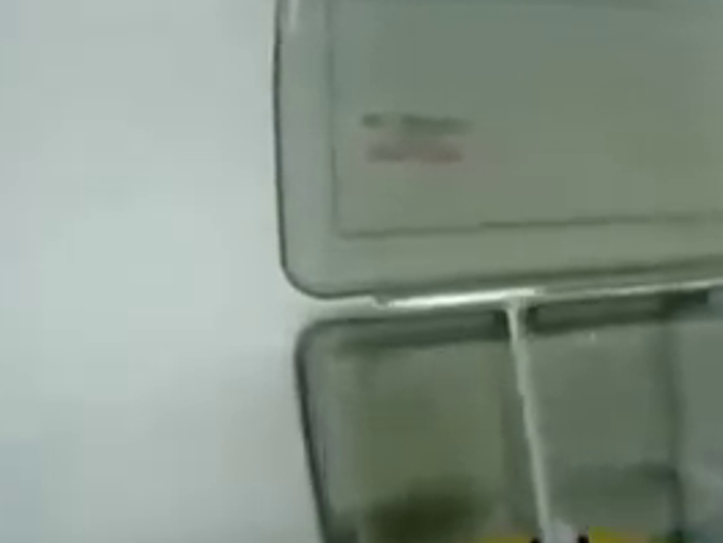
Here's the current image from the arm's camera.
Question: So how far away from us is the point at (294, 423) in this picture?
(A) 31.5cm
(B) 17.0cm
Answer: B

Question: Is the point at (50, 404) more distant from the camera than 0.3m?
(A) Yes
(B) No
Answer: B

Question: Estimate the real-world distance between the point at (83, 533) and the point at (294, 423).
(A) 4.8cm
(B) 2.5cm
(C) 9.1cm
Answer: C

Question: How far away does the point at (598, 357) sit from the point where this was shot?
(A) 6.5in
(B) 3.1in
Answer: A

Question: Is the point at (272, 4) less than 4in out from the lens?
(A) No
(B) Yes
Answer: A

